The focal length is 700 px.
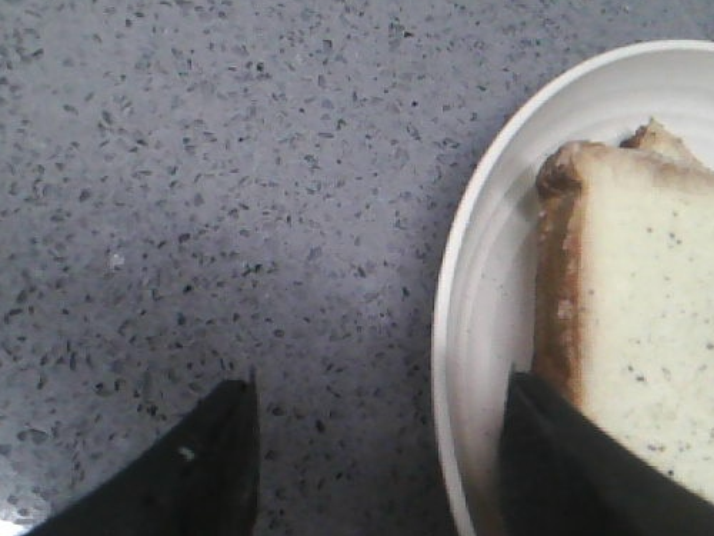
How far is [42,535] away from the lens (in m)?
0.07

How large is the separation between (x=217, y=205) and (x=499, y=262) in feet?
0.25

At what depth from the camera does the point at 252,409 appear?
0.12m

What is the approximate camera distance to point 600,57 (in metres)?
0.19

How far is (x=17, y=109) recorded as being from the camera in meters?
0.17

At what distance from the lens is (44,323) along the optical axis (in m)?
0.16

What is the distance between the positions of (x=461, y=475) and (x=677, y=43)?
5.35 inches

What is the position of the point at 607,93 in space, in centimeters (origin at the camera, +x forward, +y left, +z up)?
(19.7, -7.1, 5.0)

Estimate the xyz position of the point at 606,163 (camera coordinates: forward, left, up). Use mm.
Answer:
(160, -57, 24)

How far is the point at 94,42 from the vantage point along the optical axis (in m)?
0.17

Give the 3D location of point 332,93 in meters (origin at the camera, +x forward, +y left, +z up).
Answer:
(0.191, 0.007, 0.048)

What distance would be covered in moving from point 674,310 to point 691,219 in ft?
0.07

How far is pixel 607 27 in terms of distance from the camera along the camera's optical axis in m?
0.23

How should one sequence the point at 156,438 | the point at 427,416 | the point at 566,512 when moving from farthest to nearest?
the point at 427,416 > the point at 156,438 > the point at 566,512

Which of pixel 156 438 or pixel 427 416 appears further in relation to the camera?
pixel 427 416

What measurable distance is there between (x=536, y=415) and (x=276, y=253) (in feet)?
0.30

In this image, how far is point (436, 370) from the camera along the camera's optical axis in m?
0.15

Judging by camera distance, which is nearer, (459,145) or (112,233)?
(112,233)

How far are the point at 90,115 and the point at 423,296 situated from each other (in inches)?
3.68

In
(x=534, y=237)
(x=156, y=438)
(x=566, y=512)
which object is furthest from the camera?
(x=534, y=237)

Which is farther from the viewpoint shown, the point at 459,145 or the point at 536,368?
the point at 459,145

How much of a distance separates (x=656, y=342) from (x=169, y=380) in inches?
4.29

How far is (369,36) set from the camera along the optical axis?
0.653ft
